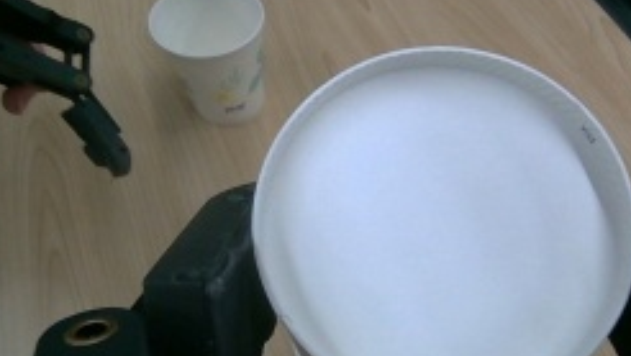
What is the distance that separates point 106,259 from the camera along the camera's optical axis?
0.373 meters

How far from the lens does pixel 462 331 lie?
0.246 ft

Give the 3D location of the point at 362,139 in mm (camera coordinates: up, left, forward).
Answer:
(6, -8, 87)

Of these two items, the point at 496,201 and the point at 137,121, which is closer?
the point at 496,201

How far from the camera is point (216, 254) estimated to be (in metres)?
0.075

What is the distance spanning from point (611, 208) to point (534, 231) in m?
0.012

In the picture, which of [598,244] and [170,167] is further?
[170,167]

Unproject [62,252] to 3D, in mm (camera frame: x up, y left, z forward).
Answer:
(-48, 160, 379)

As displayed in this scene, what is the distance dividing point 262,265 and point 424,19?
0.434m

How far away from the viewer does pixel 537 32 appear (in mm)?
457

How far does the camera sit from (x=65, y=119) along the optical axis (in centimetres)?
28.4

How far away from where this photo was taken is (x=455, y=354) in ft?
0.242

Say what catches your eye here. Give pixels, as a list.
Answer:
- single cup (214, 44)

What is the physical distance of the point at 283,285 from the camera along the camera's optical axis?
0.078m

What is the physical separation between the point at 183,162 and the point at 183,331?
1.144ft

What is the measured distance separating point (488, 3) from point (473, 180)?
442mm

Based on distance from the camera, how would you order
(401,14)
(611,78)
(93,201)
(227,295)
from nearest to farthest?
(227,295) → (93,201) → (611,78) → (401,14)

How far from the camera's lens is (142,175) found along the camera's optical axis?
16.01 inches
